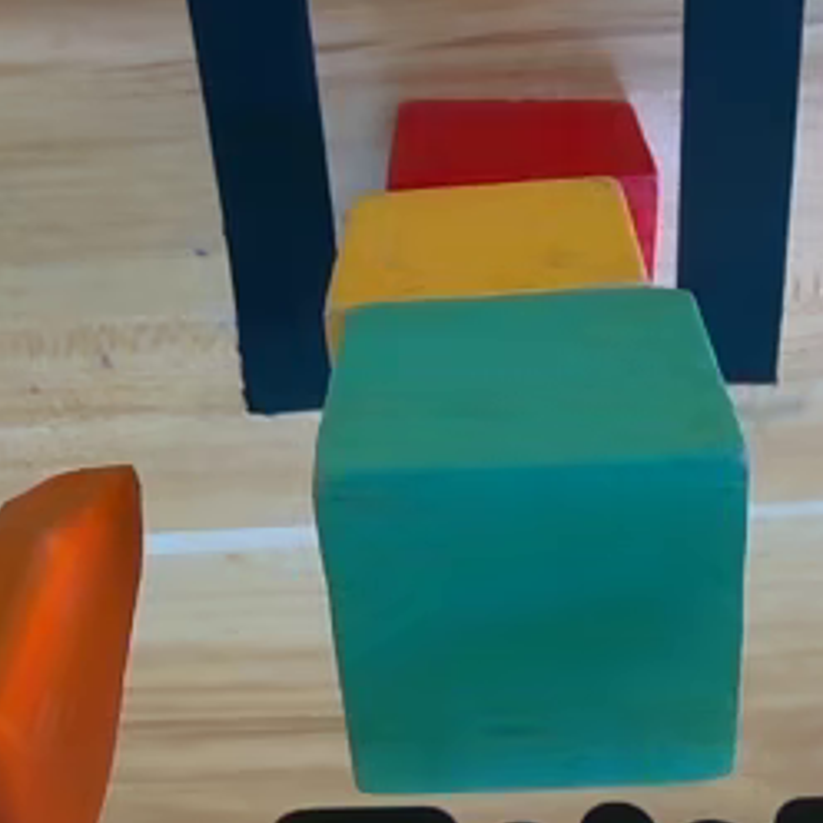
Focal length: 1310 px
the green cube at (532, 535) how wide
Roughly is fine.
The breadth of the green cube at (532, 535) is about 4 centimeters.
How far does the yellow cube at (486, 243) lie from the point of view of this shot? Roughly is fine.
The yellow cube at (486, 243) lies at roughly 17 centimeters from the camera.
